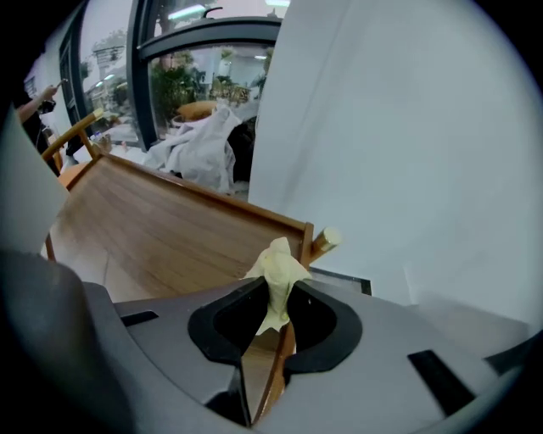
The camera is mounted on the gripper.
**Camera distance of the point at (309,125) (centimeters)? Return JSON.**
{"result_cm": 23}

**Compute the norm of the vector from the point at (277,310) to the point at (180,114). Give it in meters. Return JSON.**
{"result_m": 1.69}

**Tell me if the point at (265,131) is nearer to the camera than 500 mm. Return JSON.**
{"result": true}

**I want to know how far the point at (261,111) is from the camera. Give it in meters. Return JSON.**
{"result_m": 0.23}

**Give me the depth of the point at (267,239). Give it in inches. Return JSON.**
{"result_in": 7}

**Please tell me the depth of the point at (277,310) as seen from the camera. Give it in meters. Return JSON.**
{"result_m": 0.10}

